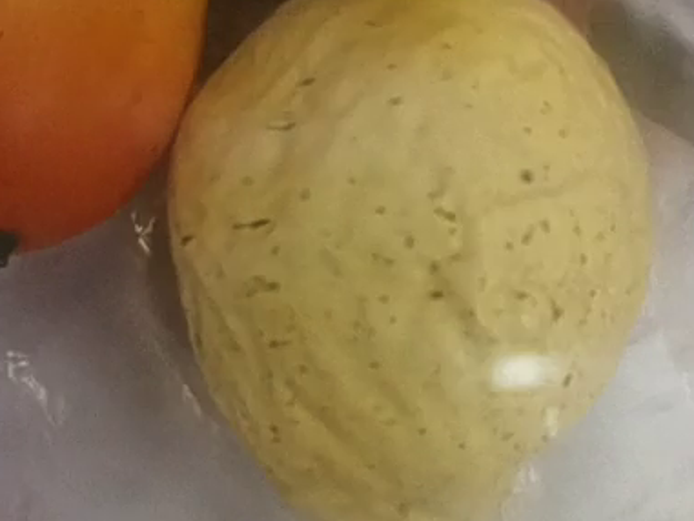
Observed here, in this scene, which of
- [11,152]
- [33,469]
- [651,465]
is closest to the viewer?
[11,152]

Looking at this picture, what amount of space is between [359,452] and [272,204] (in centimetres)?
3.2

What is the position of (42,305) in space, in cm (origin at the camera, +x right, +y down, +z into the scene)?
(-5.6, 0.8, 10.4)

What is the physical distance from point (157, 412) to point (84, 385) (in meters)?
0.015

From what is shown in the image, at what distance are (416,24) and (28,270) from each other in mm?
80

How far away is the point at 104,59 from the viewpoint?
6.5 cm

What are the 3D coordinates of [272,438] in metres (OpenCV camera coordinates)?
(-0.010, 0.023, 0.078)

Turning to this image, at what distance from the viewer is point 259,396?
0.077 metres

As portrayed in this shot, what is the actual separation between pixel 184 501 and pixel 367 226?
0.235 ft

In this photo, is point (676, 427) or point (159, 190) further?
point (676, 427)

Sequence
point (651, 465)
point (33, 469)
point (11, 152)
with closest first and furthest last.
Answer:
point (11, 152) < point (33, 469) < point (651, 465)

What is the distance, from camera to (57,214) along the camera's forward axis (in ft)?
0.237

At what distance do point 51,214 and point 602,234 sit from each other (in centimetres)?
7.1

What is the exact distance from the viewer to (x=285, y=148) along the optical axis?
0.234 feet

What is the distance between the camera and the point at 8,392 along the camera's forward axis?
0.327 feet

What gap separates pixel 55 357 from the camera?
0.339ft

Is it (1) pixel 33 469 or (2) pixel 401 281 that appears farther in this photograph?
(1) pixel 33 469

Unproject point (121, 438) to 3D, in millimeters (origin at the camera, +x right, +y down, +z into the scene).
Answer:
(-42, 33, 106)

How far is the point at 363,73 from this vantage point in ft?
0.232

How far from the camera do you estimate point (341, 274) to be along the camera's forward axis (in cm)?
7.0

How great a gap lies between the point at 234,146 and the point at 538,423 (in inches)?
2.04

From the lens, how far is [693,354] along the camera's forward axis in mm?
159
